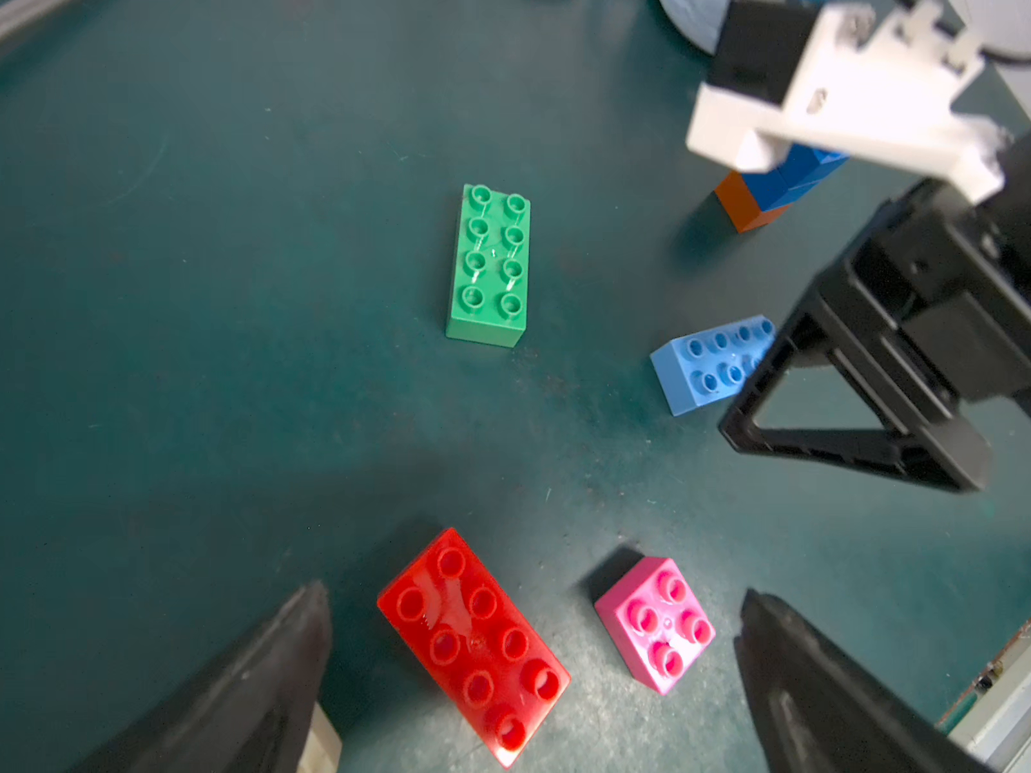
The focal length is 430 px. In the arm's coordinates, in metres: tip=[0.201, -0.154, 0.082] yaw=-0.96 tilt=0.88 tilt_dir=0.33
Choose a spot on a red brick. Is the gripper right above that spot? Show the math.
Red brick: pixel (474, 642)
Spot straight below the gripper: (486, 599)
Offset right in the picture ≈ -0.003 m
Offset up in the picture ≈ -0.011 m
Picture right, in the arm's axes = (cos(yaw), sin(yaw)) = (cos(-0.96), sin(-0.96)) = (0.574, -0.819)
Picture up, in the arm's axes = (-sin(yaw), cos(yaw)) = (0.819, 0.574)
Move = offset right × picture right + offset up × picture up = -0.003 × (0.574, -0.819) + (-0.011) × (0.819, 0.574) = (-0.011, -0.004) m
Goal = tip + move = (0.201, -0.154) + (-0.011, -0.004) = (0.190, -0.158) m
Length of the move = √((-0.011)² + (-0.004)²) = 0.012 m
Lined up (within 0.02 m)? 0.012 < 0.02, so yes
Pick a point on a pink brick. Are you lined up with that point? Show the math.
Pink brick: pixel (656, 621)
Spot straight below the gripper: (486, 599)
Offset right in the picture ≈ 0.061 m
Offset up in the picture ≈ -0.009 m
Picture right, in the arm's axes = (cos(yaw), sin(yaw)) = (cos(-0.96), sin(-0.96)) = (0.574, -0.819)
Picture up, in the arm's axes = (-sin(yaw), cos(yaw)) = (0.819, 0.574)
Move = offset right × picture right + offset up × picture up = 0.061 × (0.574, -0.819) + (-0.009) × (0.819, 0.574) = (0.028, -0.055) m
Goal = tip + move = (0.201, -0.154) + (0.028, -0.055) = (0.229, -0.209) m
Length of the move = √(0.028² + (-0.055)²) = 0.062 m
Lined up (within 0.02 m)? 0.062 ≥ 0.02, so no
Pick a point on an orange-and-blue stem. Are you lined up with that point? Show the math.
Orange-and-blue stem: pixel (773, 187)
Spot straight below the gripper: (486, 599)
Offset right in the picture ≈ 0.152 m
Offset up in the picture ≈ 0.189 m
Picture right, in the arm's axes = (cos(yaw), sin(yaw)) = (cos(-0.96), sin(-0.96)) = (0.574, -0.819)
Picture up, in the arm's axes = (-sin(yaw), cos(yaw)) = (0.819, 0.574)
Move = offset right × picture right + offset up × picture up = 0.152 × (0.574, -0.819) + 0.189 × (0.819, 0.574) = (0.242, -0.016) m
Goal = tip + move = (0.201, -0.154) + (0.242, -0.016) = (0.443, -0.170) m
Length of the move = √(0.242² + (-0.016)²) = 0.243 m
Lined up (within 0.02 m)? 0.243 ≥ 0.02, so no
